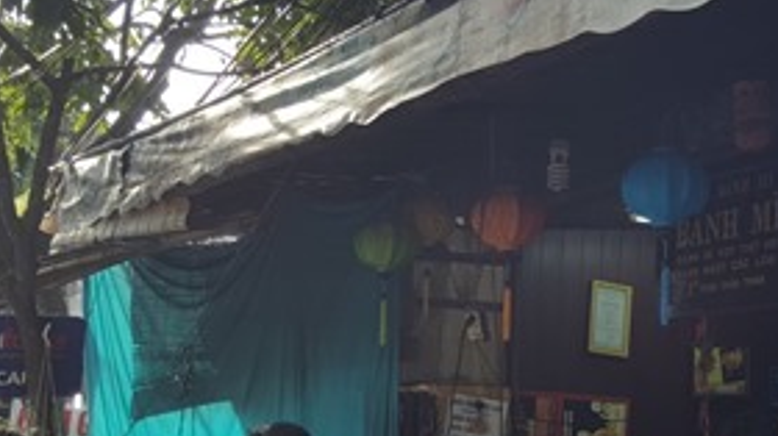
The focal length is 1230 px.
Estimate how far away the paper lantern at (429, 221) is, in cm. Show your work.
Edge pixels: (429, 194), (429, 247)
Actual size: about 29.1 cm
Apparent size = 247 - 194 = 53 px
Depth = focal length * actual size / apparent size = 1230 * 29.1 / 53 = 675.3 cm
